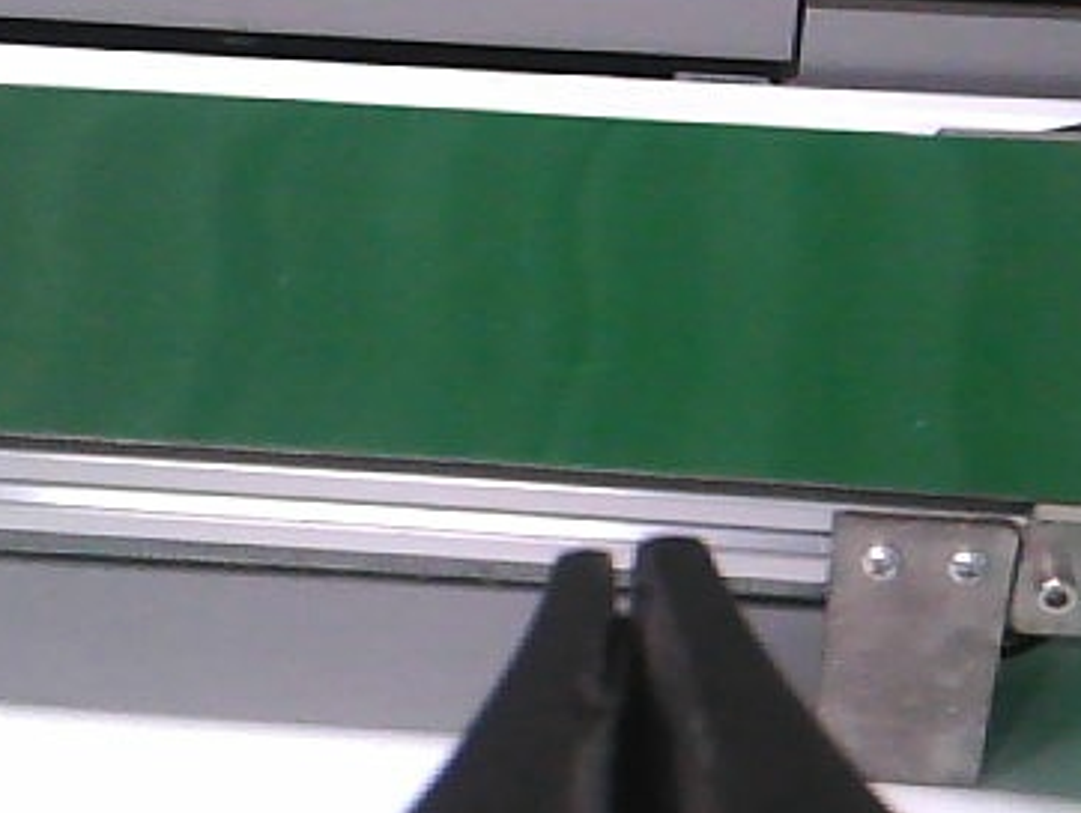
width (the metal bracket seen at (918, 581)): 1.3 inches
